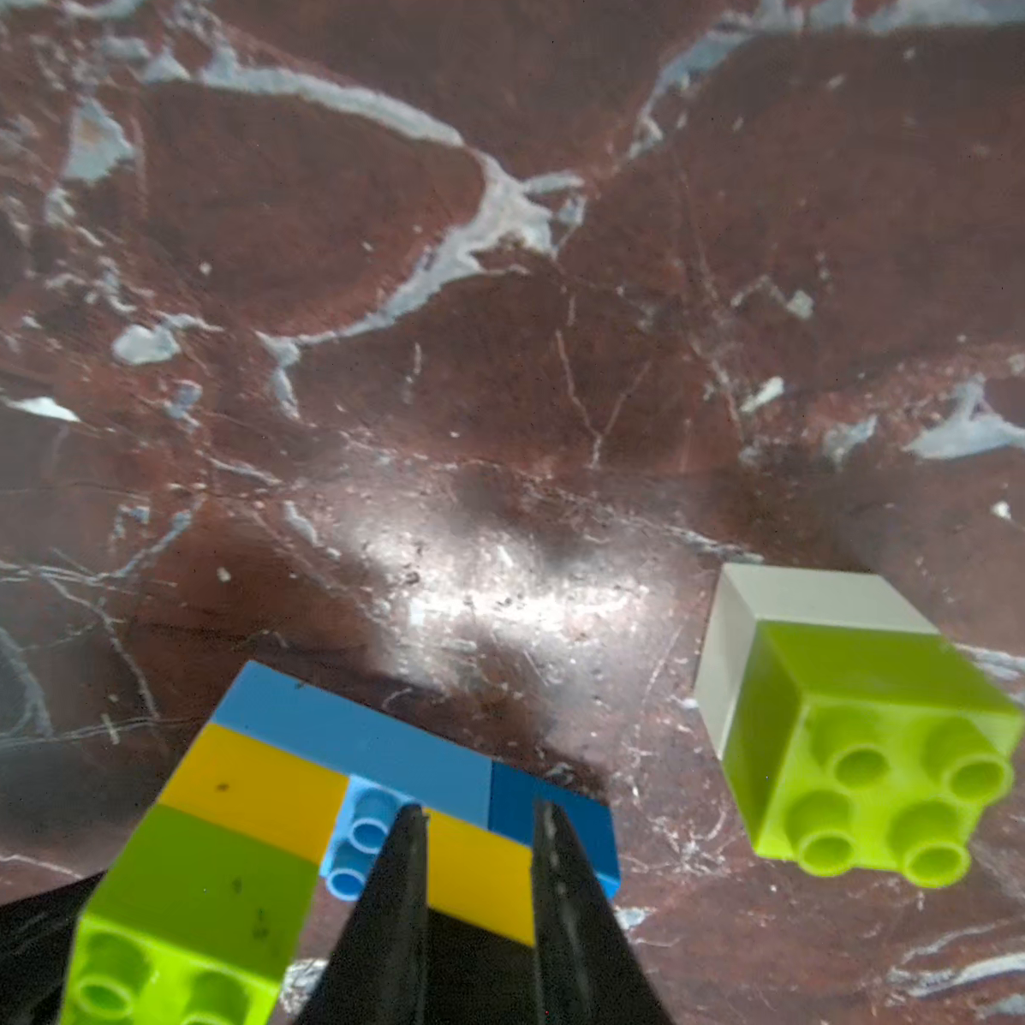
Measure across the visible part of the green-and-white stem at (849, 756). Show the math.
Physical size ≈ 5.2 cm
Endpoints: (823, 877), (887, 583)
Size in pixels = sqrt((887 - 823)^2 + (877 - 583)^2) = 301 px
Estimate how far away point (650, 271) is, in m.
0.10
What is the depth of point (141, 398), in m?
0.12
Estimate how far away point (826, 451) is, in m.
0.11
